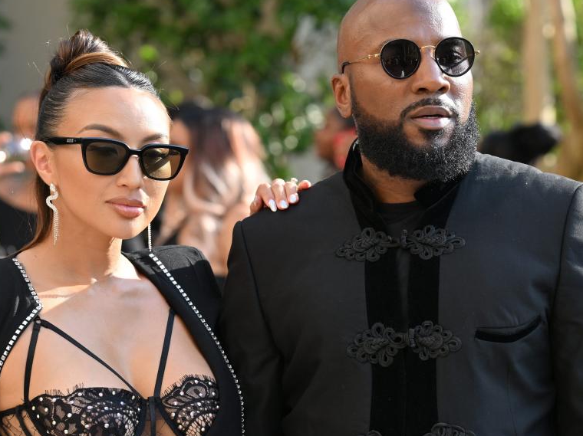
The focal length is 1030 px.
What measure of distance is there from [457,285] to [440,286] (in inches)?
1.7

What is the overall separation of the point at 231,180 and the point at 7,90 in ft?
22.7

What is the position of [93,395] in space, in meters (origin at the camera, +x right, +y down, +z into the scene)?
(-0.51, 0.45, 2.62)

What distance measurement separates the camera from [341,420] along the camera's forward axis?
8.78ft

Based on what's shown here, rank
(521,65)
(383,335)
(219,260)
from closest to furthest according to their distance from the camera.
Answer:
(383,335) < (219,260) < (521,65)

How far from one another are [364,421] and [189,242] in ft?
7.18

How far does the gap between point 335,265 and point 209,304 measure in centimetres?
46

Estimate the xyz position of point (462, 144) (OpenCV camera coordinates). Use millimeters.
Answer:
(453, -195, 2752)

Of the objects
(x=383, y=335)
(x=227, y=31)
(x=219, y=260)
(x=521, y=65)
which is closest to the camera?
(x=383, y=335)

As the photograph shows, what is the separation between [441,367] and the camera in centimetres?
262

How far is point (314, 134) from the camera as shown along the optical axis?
8.73 metres

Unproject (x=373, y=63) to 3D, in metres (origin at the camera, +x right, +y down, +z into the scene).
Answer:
(0.22, -0.41, 2.79)

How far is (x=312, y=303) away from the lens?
2774 mm

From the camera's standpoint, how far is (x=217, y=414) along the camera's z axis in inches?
110

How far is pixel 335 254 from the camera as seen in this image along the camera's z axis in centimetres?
283

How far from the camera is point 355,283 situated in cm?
276

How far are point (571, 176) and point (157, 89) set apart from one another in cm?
548

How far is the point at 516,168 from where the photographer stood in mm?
2833

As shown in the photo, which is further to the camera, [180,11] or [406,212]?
[180,11]

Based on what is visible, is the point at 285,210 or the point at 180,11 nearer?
the point at 285,210

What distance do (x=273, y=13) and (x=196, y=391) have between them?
6800 mm

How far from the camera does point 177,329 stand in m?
2.96

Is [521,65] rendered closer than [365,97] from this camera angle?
No
